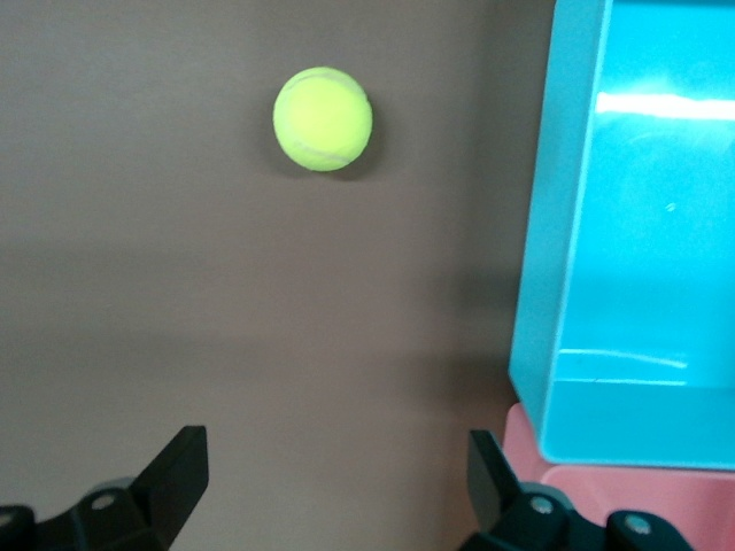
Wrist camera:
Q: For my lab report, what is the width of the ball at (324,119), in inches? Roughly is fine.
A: I'd estimate 3 inches.
